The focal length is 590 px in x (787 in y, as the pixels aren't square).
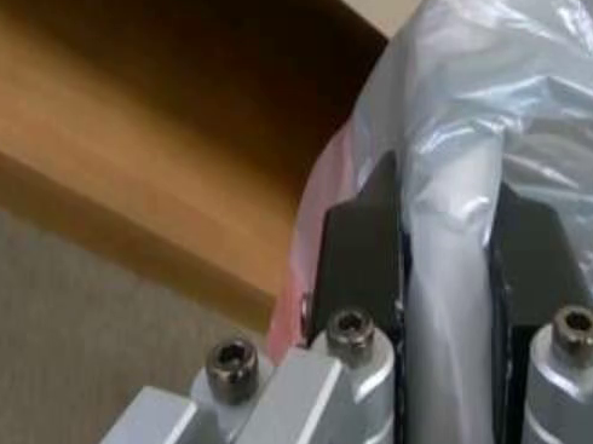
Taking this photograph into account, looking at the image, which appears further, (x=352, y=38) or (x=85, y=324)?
(x=352, y=38)

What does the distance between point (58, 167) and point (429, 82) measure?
0.349 m

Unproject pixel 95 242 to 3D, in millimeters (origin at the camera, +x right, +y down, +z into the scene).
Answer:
(-148, 11, 464)

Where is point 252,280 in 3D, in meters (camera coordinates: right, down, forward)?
(-0.032, 0.033, 0.470)

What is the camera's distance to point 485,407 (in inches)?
3.97

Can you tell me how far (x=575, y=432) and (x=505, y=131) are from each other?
0.061m

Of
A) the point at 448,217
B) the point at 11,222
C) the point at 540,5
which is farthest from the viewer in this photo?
the point at 11,222

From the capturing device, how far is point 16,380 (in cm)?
42.2

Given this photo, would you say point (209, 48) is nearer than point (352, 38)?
Yes

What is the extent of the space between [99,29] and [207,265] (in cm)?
16.3

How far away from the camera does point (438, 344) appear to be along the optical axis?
0.104 m

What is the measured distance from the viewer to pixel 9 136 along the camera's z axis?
0.409m

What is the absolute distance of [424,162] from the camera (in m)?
0.117

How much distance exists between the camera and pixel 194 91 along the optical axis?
0.509 m

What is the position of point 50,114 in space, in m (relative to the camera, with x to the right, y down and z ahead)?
(-0.168, -0.057, 0.430)

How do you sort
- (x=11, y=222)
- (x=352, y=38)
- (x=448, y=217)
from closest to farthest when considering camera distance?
1. (x=448, y=217)
2. (x=11, y=222)
3. (x=352, y=38)

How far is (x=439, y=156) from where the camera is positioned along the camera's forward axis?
117mm

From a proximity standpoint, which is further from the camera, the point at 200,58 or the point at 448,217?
the point at 200,58

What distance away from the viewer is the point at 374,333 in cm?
9.3

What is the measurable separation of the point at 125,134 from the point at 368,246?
0.377 meters

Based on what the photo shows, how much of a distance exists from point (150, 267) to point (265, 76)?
0.177m

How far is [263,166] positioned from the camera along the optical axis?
52.0cm
